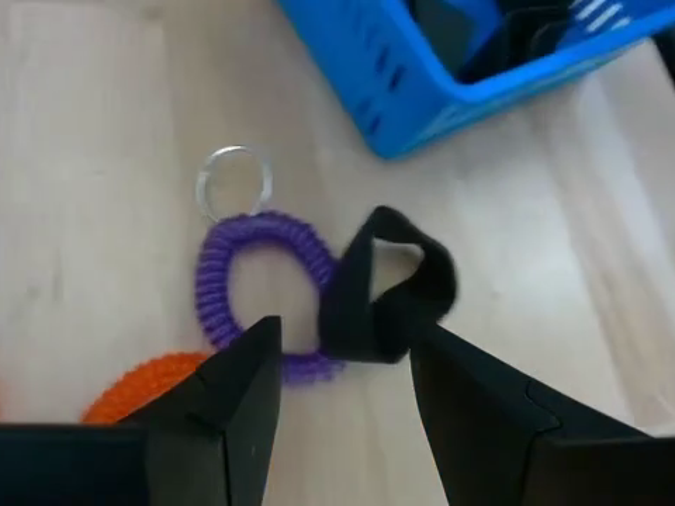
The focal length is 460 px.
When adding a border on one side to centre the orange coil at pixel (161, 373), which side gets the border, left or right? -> Left
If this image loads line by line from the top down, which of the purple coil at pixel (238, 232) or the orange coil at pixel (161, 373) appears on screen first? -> The purple coil
